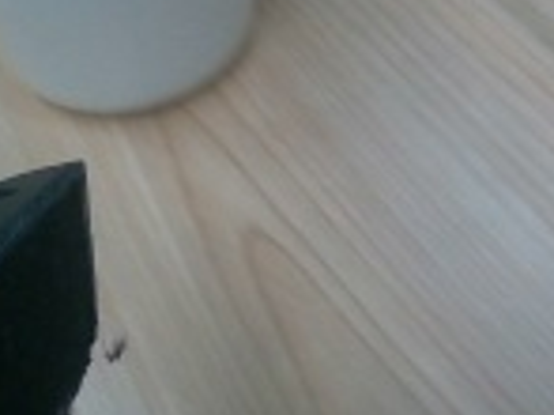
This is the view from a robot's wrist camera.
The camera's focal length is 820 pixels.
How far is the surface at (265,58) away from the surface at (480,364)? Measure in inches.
approx. 3.7 in

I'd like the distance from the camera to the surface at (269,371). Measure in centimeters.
approx. 16.0 cm

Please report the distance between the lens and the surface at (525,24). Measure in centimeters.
approx. 20.5 cm

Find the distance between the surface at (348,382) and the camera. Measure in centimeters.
approx. 15.7 cm

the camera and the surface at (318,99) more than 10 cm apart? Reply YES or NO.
YES

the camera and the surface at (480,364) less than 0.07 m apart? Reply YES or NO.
NO

